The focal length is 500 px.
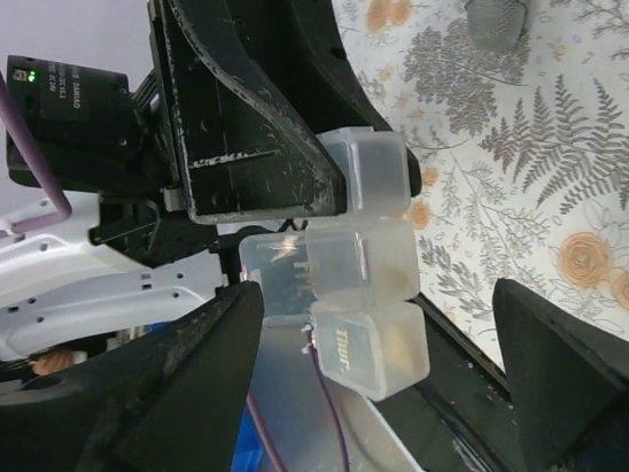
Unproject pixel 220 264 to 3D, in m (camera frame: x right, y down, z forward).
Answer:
(-0.085, 0.027, 0.479)

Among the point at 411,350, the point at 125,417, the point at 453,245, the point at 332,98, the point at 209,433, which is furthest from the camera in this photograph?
the point at 453,245

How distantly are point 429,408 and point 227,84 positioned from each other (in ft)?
1.213

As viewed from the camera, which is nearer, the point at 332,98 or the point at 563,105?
the point at 332,98

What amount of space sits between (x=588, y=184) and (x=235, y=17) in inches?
10.32

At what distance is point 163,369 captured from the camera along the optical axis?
8.8 centimetres

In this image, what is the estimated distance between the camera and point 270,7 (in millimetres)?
220

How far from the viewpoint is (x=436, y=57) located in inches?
18.28

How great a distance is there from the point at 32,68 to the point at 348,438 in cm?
46.6

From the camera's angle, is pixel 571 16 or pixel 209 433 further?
pixel 571 16

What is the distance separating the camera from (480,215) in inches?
16.26

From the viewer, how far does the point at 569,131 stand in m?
0.343

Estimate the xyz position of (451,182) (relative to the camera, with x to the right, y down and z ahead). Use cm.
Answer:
(12.6, -4.9, 44.3)

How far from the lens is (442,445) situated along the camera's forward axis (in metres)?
0.435

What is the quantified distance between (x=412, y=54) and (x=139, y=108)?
31.5 cm

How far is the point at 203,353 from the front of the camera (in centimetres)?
10.5

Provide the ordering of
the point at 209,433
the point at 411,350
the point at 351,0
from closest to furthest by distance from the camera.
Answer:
1. the point at 209,433
2. the point at 411,350
3. the point at 351,0

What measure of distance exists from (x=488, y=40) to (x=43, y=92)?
11.84 inches

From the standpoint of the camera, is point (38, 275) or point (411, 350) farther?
point (38, 275)

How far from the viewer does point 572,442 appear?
8.5 centimetres

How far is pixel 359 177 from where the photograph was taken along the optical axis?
148mm

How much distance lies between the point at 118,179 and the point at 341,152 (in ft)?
0.590

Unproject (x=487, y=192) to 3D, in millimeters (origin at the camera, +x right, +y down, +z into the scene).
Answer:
(147, -37, 407)
